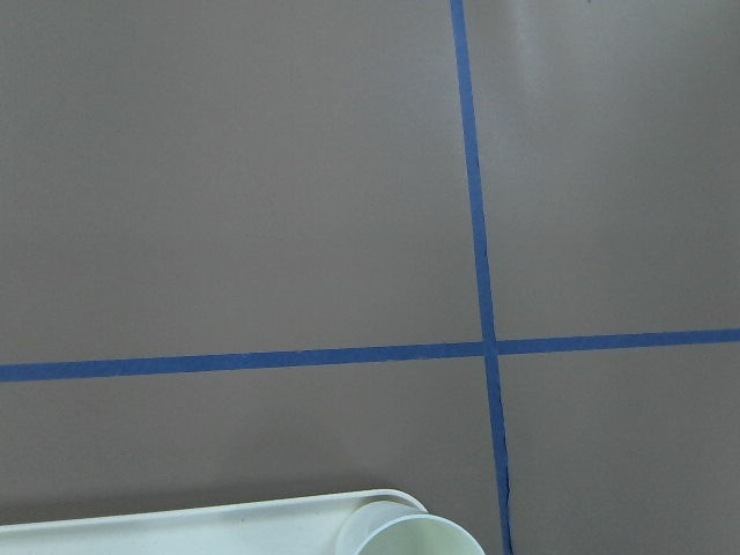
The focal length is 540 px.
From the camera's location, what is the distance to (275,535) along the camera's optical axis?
1.066 feet

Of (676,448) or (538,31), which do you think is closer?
(676,448)

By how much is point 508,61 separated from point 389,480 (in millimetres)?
322

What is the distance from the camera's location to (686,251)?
0.420 m

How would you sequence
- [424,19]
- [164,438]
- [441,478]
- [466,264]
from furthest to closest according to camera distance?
[424,19] > [466,264] > [441,478] > [164,438]

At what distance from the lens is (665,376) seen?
15.63 inches

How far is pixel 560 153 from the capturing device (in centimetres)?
41.4

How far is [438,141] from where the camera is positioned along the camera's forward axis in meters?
0.395

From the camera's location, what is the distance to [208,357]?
0.337 meters

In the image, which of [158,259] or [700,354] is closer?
[158,259]

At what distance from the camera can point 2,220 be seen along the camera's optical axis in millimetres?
328

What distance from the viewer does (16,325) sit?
319 mm

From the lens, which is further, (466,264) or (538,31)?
(538,31)

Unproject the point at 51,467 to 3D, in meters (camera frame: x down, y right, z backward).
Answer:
(0.108, -0.184, -0.309)

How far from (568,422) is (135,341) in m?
0.293

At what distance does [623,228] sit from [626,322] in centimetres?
7.2

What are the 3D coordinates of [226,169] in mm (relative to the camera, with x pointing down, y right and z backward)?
(-75, -97, -361)

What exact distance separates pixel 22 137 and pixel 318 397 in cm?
25.0

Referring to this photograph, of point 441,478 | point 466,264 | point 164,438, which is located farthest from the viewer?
point 466,264

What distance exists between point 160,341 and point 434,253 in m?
0.190

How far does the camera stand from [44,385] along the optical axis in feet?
1.038

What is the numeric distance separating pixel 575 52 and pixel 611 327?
0.222 m

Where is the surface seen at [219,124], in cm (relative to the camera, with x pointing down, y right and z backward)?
(-10.6, -10.3, -36.5)
